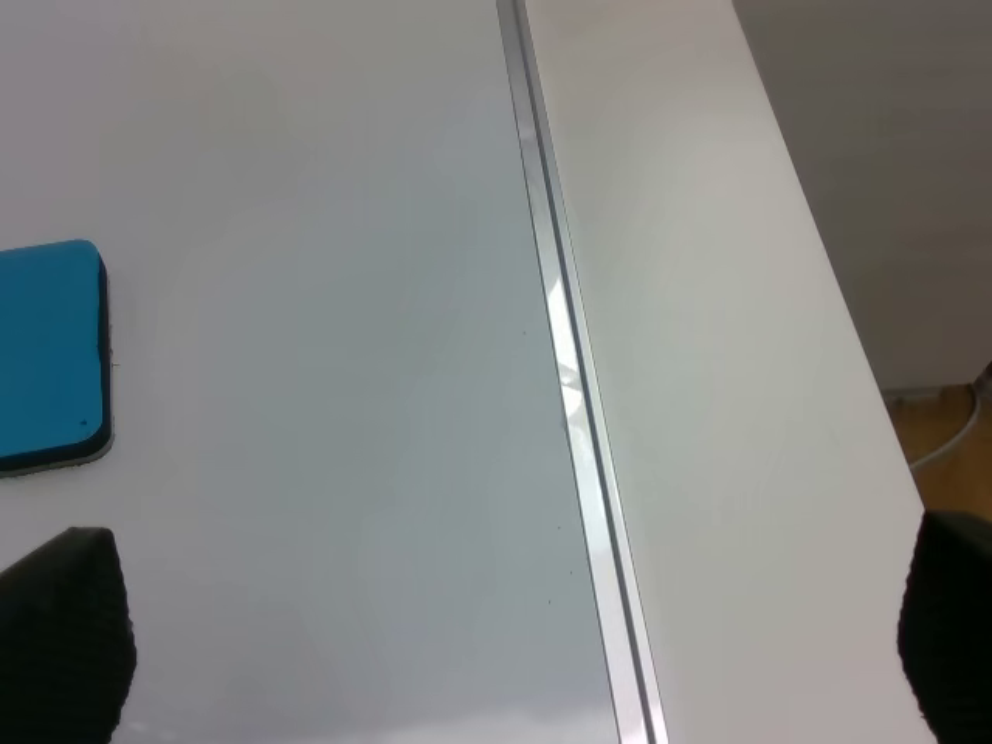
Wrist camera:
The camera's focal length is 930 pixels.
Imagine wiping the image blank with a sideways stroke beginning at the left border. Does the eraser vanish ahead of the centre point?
Yes
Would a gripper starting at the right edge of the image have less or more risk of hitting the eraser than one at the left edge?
Less
